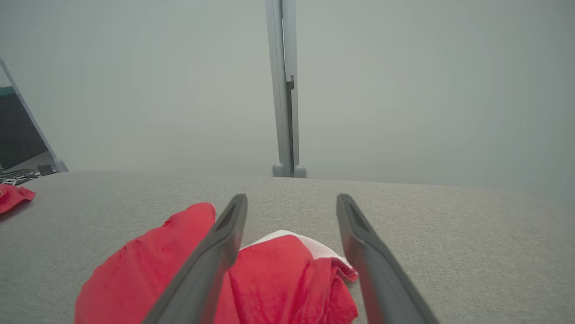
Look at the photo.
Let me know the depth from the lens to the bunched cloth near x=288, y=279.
15.5 cm
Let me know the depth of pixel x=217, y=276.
7.2 cm
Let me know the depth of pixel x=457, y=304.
18.2 cm
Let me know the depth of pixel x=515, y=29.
43.8 cm
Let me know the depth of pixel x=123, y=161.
86.2 cm
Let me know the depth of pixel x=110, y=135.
80.8 cm
